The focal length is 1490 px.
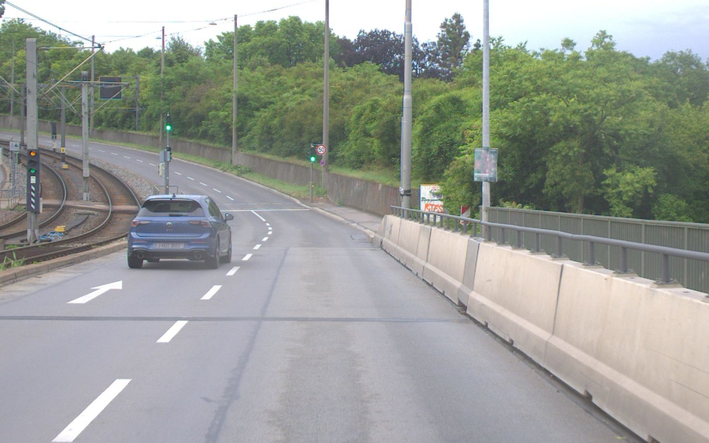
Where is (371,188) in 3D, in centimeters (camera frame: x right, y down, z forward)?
(86, -168, 7688)

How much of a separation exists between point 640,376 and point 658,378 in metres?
0.49

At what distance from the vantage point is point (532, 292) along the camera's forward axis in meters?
14.9

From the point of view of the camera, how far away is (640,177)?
139 ft

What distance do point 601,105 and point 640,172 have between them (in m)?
2.30

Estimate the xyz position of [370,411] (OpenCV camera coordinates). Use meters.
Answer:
(0.11, 1.29, 10.23)

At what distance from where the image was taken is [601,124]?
145 feet

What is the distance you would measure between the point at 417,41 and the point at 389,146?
1507 centimetres

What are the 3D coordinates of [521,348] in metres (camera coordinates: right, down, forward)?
(1.65, 1.25, 14.74)

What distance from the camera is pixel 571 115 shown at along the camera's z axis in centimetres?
4273

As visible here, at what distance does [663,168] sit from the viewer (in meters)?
42.8

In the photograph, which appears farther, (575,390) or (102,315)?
(102,315)

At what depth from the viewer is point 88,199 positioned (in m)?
76.6

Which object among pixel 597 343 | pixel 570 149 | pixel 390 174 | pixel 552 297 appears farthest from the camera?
pixel 390 174

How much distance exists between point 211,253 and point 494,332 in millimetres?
13009

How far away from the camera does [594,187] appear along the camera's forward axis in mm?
43357

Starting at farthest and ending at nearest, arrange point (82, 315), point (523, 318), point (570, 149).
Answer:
point (570, 149) → point (82, 315) → point (523, 318)

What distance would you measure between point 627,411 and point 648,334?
51 cm

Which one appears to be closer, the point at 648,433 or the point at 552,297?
the point at 648,433

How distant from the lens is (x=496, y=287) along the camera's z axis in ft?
56.7

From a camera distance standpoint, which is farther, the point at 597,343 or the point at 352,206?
the point at 352,206

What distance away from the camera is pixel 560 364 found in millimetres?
12447

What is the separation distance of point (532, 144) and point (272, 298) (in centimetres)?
2678
